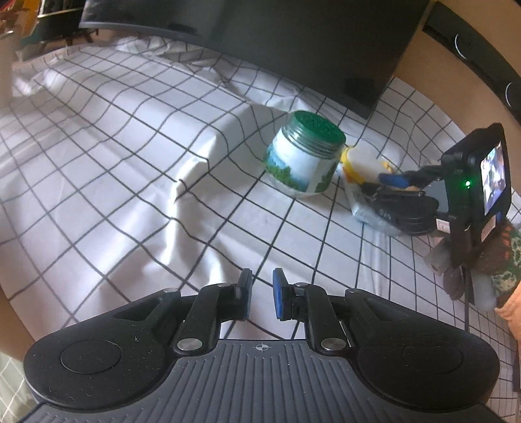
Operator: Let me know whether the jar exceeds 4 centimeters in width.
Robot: Yes
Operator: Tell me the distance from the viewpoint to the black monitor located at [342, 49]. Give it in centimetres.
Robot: 29.0 centimeters
